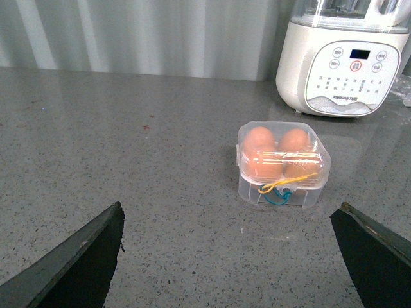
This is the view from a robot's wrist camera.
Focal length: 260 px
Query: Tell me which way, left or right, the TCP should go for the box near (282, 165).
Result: right
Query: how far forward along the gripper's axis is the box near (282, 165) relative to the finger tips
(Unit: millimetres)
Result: approx. 157 millimetres
